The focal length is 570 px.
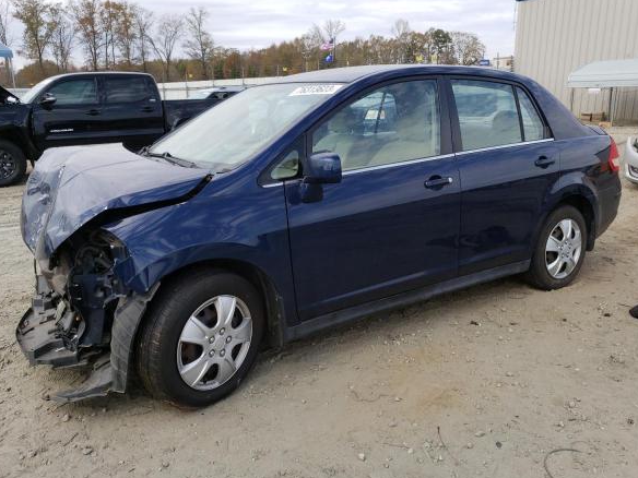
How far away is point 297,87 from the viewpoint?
12.1ft

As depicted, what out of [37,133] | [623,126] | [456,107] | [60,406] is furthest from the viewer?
[623,126]

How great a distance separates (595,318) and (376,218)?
1.90 m

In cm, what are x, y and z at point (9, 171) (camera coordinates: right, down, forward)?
(-531, -115, 976)

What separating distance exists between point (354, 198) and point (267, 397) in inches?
48.1

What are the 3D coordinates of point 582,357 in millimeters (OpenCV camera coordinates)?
(1626, 730, 3508)

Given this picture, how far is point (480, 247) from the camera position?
395 centimetres

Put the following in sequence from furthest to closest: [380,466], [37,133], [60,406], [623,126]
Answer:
1. [623,126]
2. [37,133]
3. [60,406]
4. [380,466]

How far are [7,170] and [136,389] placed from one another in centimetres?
806

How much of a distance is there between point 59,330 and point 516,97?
3.47 m

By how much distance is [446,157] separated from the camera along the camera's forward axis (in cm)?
370

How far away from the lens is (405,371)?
11.1 ft

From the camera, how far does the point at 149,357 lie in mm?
2792

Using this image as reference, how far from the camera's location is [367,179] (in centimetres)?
337

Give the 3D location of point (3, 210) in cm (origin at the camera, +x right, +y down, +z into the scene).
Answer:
(-432, -40, 780)

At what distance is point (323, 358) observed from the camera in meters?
3.55

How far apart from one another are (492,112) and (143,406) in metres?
2.99

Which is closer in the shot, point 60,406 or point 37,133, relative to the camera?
point 60,406

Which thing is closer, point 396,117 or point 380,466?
point 380,466

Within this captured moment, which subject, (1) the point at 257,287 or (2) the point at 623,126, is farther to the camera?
(2) the point at 623,126

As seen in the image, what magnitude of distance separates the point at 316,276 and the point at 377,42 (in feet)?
213

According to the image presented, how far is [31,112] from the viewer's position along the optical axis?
31.8 feet

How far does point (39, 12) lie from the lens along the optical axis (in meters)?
46.3
